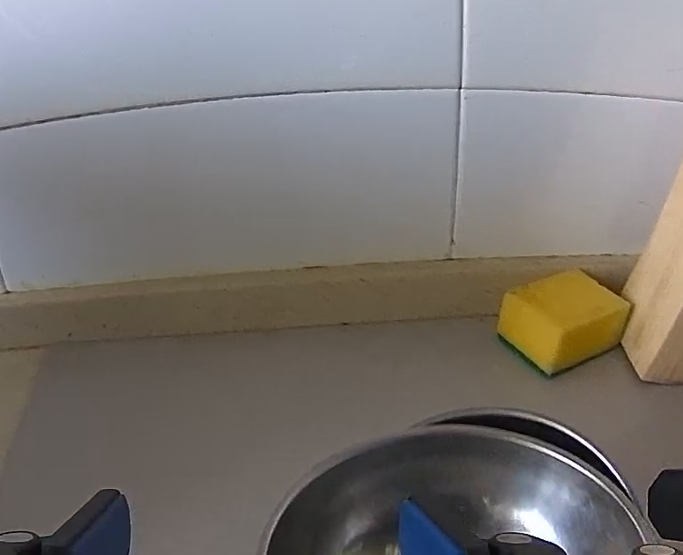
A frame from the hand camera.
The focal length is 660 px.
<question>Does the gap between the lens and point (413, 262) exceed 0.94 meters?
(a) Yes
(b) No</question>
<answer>b</answer>
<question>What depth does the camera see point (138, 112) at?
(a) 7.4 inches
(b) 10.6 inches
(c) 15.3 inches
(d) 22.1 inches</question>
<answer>c</answer>
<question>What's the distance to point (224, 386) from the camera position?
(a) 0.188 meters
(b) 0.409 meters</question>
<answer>b</answer>
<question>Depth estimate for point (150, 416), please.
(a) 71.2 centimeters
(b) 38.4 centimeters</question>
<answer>b</answer>
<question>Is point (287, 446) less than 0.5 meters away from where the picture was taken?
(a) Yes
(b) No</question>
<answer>a</answer>
